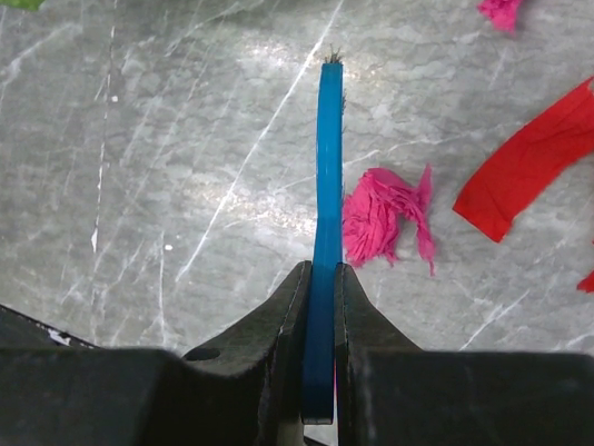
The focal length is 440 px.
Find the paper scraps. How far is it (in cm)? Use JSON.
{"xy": [382, 216], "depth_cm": 32.1}
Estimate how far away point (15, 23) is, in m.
0.411
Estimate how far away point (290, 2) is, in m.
0.330
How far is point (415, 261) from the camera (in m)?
0.337
